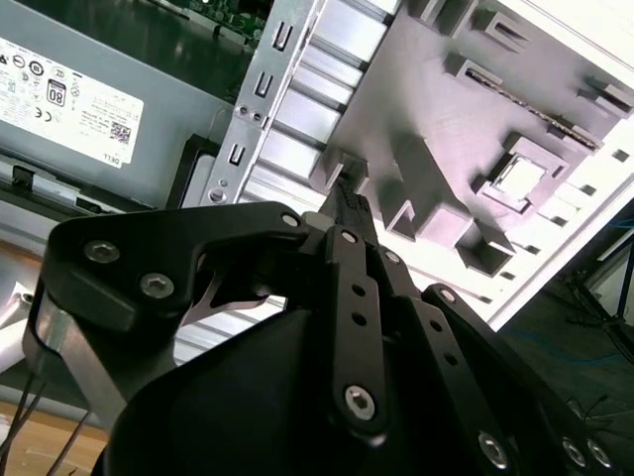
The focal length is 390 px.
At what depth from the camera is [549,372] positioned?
5.739 feet

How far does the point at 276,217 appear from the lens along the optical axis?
116 mm

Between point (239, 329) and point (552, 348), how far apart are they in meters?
1.655

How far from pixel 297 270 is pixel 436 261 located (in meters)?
0.353

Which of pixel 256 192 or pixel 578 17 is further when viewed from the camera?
pixel 256 192

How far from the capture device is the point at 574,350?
167.2 cm

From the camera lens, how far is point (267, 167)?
0.384 m

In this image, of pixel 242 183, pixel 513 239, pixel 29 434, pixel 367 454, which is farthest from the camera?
pixel 29 434

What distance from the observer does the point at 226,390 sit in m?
0.064

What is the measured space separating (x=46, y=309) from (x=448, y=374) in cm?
8.1

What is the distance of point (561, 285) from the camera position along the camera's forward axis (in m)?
1.444

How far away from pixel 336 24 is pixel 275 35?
0.175 meters

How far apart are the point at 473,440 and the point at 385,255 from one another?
7.1cm

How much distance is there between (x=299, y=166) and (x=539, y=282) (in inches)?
11.99

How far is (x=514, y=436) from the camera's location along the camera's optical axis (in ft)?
0.286

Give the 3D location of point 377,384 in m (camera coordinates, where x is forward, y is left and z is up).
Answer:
(0.070, -0.011, -0.027)

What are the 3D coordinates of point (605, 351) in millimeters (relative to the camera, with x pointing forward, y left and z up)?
(1672, -1250, -499)

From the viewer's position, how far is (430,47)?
12.48 inches

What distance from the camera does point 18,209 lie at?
0.217 meters

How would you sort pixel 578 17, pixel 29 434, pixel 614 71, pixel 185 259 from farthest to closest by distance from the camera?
pixel 29 434 > pixel 614 71 > pixel 578 17 > pixel 185 259

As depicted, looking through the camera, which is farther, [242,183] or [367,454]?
[242,183]

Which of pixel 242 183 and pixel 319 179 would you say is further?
pixel 319 179

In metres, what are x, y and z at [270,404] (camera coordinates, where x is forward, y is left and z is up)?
(0.065, 0.008, -0.028)
